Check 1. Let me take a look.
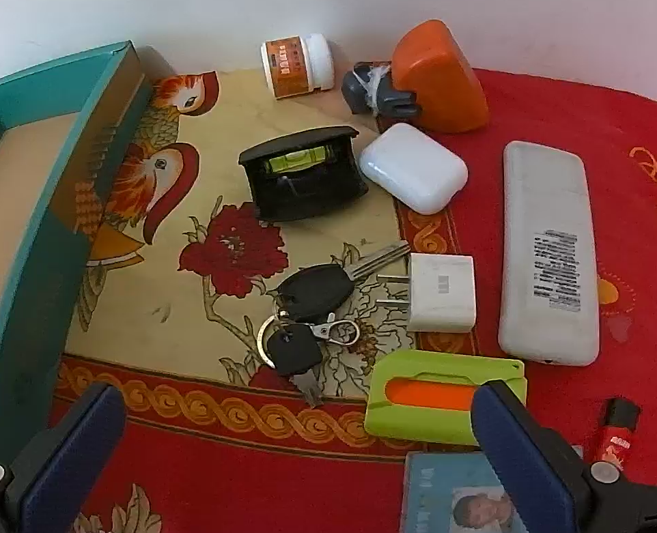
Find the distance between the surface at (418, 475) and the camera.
164mm
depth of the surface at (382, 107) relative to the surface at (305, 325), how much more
42mm
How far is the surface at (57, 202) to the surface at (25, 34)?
201mm
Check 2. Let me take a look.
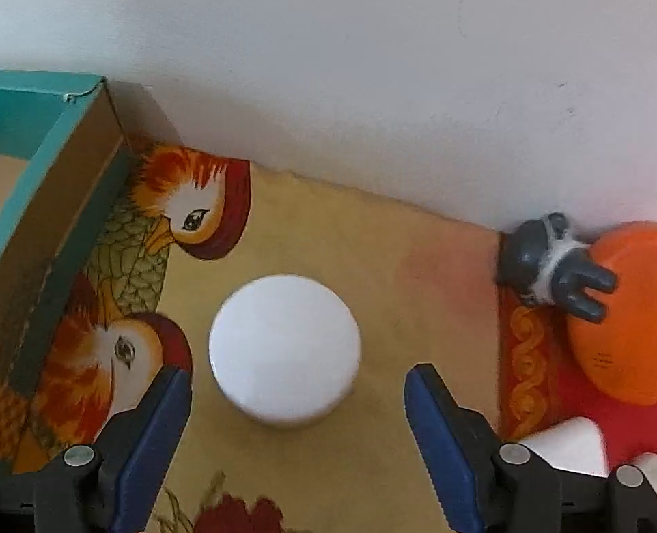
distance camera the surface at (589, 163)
152mm
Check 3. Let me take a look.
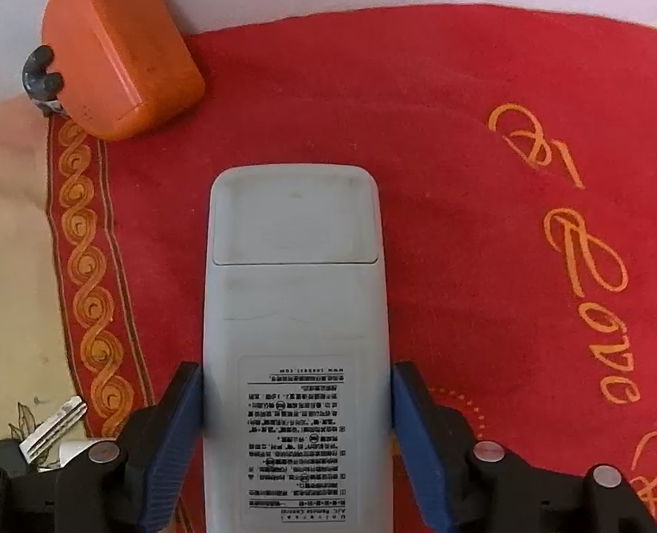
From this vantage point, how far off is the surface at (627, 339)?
133mm
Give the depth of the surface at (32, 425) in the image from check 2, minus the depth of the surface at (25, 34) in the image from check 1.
-114mm
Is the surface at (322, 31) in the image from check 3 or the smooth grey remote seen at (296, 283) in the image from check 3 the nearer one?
the smooth grey remote seen at (296, 283) in the image from check 3
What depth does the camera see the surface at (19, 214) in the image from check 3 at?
144mm
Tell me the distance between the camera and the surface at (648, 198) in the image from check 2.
153mm
